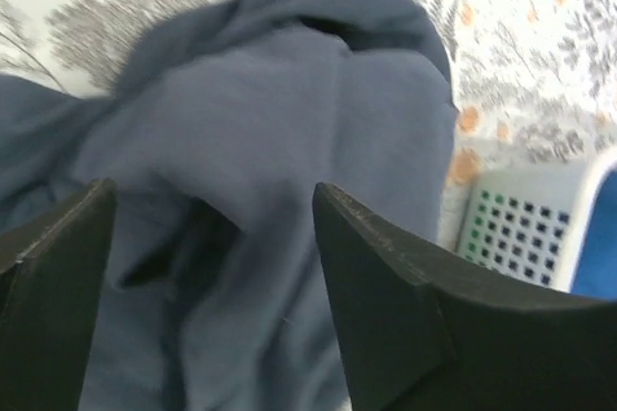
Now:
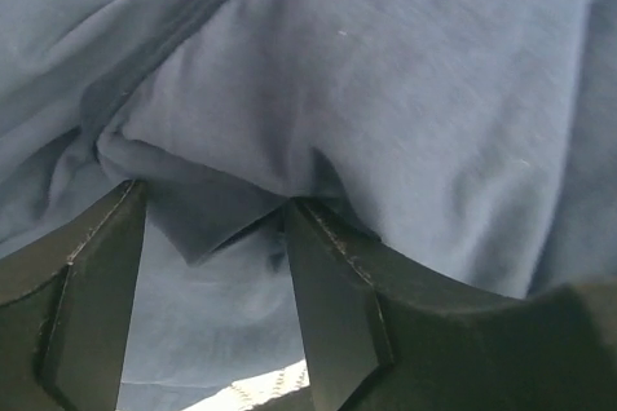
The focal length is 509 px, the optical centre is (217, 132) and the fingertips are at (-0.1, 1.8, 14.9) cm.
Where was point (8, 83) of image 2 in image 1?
[1, 139]
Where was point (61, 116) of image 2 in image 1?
[29, 168]
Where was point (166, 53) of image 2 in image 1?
[94, 126]
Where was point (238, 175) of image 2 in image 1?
[136, 195]
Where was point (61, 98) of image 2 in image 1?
[31, 157]
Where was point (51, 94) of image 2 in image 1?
[25, 153]
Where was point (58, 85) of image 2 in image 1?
[31, 148]
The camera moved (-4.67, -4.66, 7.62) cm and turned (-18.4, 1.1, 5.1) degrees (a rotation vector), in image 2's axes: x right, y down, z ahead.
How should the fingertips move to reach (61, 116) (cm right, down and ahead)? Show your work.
Same point in image 1: (29, 168)
Lens distortion: small
Without the rotation = (29, 168) rotated by (18.4, -1.1, -5.1) degrees = (10, 20)
Shift in y = 20 - 116 = -96 px
Pixels from centre = 20 - 132 = -112 px
Depth = (focal length · move down - pixels from centre · move ahead) / shift = (509 · (-4.66) - (-112) · 7.62) / (-96) = (-2371.94 - (-853.44)) / (-96) = -1518.5 / (-96) = 15.8 cm
Right of the camera = (x - centre x) · depth / focal length = (61 - 217) · 15.8 / 509 = -4.8 cm
Down from the camera = (y - centre y) · depth / focal length = (116 - 132) · 15.8 / 509 = -0.5 cm
From the fingertips = (right, down, depth) - fingertips = (-4.8, -0.5, 15.8) - (-0.1, 1.8, 14.9) = (-4.7, -2.3, 0.9) cm
Would closing now pinch that exact spot? no
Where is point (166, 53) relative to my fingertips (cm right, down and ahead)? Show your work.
Same point in image 1: (94, 126)
Lens distortion: small
Without the rotation = (94, 126) rotated by (18.4, -1.1, -5.1) degrees = (69, -32)
Shift in x = 69 - 166 = -97 px
Pixels from centre = 69 - 217 = -148 px
Depth = (focal length · move right - pixels from centre · move ahead) / shift = (509 · (-4.67) - (-148) · 7.62) / (-97) = (-2377.03 - (-1127.76)) / (-97) = -1249.27 / (-97) = 12.9 cm
Right of the camera = (x - centre x) · depth / focal length = (166 - 217) · 12.9 / 509 = -1.3 cm
Down from the camera = (y - centre y) · depth / focal length = (53 - 132) · 12.9 / 509 = -2.0 cm
From the fingertips = (right, down, depth) - fingertips = (-1.3, -2.0, 12.9) - (-0.1, 1.8, 14.9) = (-1.2, -3.8, -2.0) cm
Would closing now pinch that exact spot? no
